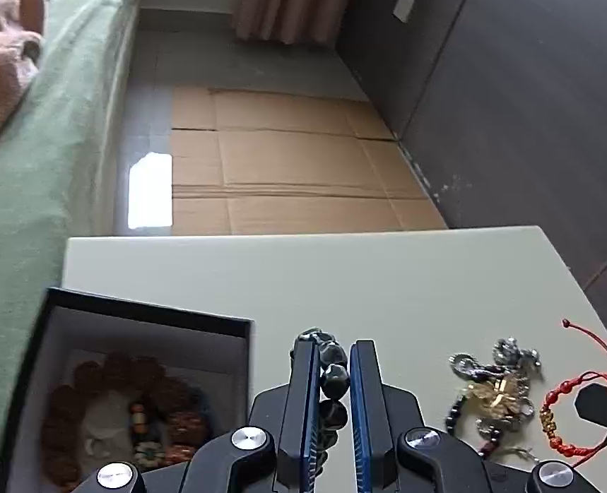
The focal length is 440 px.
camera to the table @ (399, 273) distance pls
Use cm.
32.8

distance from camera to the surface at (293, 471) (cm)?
7.3

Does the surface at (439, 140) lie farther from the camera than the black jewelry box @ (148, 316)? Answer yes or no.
Yes.

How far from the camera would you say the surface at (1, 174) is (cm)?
29.2

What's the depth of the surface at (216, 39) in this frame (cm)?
152.7

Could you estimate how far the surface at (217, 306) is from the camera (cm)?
27.0

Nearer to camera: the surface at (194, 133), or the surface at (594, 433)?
surface at (594, 433)

